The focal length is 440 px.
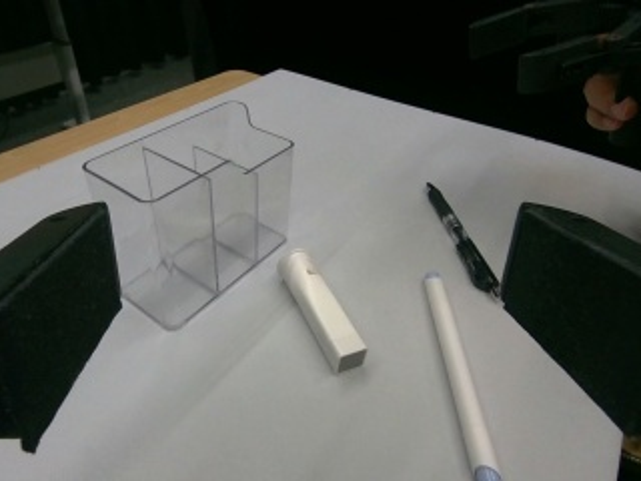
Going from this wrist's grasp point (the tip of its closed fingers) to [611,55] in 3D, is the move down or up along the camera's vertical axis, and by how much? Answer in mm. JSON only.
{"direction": "up", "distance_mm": 100}

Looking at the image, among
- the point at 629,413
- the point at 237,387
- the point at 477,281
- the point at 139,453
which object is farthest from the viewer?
the point at 477,281

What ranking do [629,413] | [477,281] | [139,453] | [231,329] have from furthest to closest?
[477,281] → [231,329] → [139,453] → [629,413]

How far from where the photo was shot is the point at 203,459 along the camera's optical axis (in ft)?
0.711

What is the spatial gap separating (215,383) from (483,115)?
0.800 metres

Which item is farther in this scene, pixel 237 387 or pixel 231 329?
pixel 231 329

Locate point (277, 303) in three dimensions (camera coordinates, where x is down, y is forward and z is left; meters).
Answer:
(0.044, 0.304, 0.031)

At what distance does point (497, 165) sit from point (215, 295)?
0.335m

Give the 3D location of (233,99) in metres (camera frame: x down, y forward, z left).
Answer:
(-0.193, 0.586, 0.120)

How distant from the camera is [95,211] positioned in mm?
80

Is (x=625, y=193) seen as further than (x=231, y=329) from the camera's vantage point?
Yes

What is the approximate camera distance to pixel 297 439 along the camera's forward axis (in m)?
0.231

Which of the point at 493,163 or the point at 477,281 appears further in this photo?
the point at 493,163

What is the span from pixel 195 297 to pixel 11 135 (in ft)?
7.072

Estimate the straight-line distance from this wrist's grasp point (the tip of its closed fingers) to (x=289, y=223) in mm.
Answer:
271

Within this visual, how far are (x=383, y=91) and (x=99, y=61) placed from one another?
1.996 metres

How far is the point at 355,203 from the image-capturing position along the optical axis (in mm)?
407

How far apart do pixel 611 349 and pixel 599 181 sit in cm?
45.7

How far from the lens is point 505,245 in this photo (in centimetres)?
37.3

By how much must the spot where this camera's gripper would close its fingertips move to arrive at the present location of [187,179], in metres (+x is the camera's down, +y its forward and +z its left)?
(-0.032, 0.145, 0.074)

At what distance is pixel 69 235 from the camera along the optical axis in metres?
0.072

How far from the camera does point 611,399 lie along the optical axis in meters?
0.078

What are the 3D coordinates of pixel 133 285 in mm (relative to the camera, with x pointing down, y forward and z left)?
(30, 275, 123)

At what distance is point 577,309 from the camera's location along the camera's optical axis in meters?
0.082

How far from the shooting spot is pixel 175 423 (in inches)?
9.05

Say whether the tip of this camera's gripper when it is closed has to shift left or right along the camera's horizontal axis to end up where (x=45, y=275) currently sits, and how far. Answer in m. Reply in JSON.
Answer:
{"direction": "left", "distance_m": 0.038}

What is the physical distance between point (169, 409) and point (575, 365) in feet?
0.698
